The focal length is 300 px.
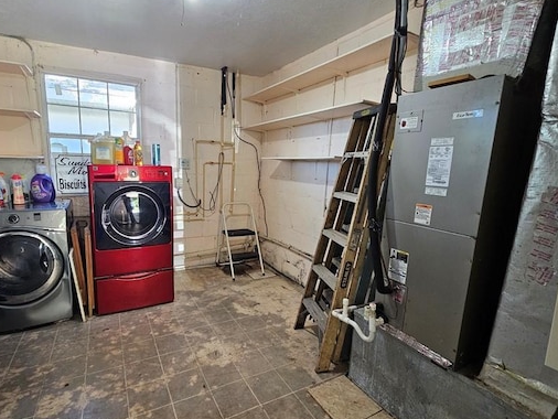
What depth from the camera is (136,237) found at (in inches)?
102

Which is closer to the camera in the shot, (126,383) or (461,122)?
(461,122)

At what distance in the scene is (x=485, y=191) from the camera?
1.33m

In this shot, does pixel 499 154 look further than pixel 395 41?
No

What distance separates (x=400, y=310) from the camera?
1.66 m

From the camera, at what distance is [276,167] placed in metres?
3.85

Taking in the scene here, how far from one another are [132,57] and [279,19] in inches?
69.8

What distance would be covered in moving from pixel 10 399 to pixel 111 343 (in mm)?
650

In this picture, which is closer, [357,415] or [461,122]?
[461,122]

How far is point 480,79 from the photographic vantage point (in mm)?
1336

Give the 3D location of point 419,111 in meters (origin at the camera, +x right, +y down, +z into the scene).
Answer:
(0.69, -0.48, 1.55)

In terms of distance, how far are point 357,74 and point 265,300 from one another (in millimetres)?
2299

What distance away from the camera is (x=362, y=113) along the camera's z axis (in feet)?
7.05

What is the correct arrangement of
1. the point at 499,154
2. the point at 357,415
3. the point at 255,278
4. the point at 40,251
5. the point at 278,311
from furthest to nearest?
the point at 255,278 > the point at 278,311 > the point at 40,251 > the point at 357,415 > the point at 499,154

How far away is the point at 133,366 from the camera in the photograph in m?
1.89

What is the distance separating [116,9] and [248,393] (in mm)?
2841

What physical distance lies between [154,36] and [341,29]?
5.42 ft

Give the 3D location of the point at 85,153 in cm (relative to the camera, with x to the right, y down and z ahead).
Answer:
(-207, -59, 296)

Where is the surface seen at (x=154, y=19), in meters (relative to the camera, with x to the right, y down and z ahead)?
(-1.00, -1.52, 2.30)

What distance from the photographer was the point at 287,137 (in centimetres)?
364

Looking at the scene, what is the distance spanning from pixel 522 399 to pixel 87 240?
2910mm

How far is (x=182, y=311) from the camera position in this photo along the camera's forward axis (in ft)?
8.77

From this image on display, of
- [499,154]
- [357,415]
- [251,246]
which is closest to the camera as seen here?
[499,154]
